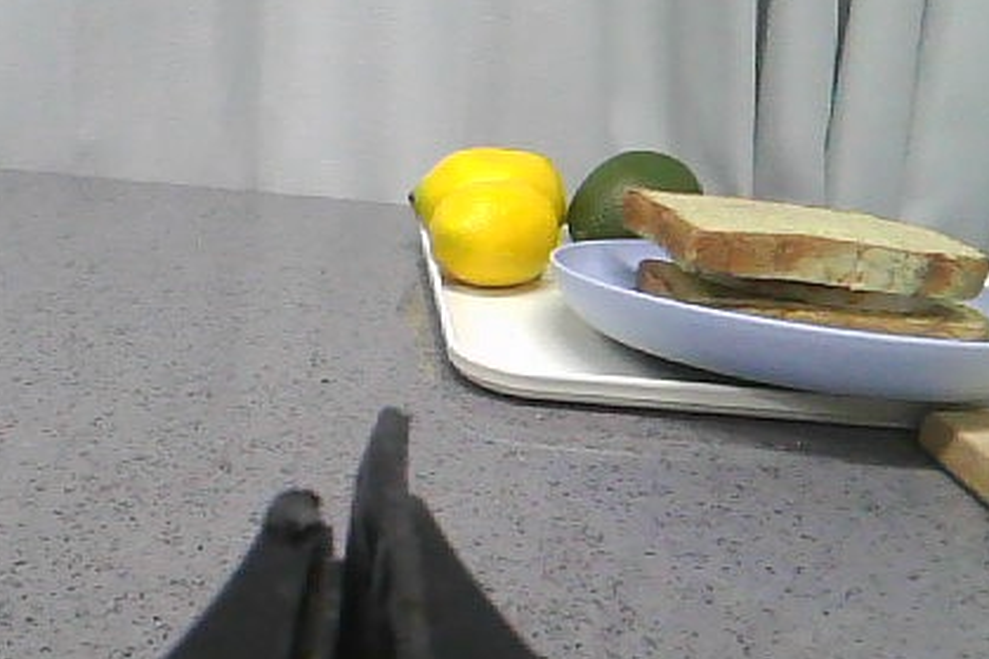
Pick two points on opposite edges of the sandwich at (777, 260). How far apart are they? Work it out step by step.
Actual span ≈ 13.1 cm
Endpoints: (661, 246), (980, 286)
Apparent span = sqrt((980 - 661)^2 + (286 - 246)^2) = 321 px
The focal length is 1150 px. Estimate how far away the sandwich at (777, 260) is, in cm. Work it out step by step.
Depth = focal length * actual span / apparent span = 1150 * 13.1 / 321 = 46.9 cm
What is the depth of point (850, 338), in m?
0.421
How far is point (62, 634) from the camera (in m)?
0.288
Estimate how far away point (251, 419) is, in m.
0.424
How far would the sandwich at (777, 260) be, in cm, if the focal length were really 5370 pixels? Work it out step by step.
Depth = focal length * actual span / apparent span = 5370 * 13.1 / 321 = 219.1 cm
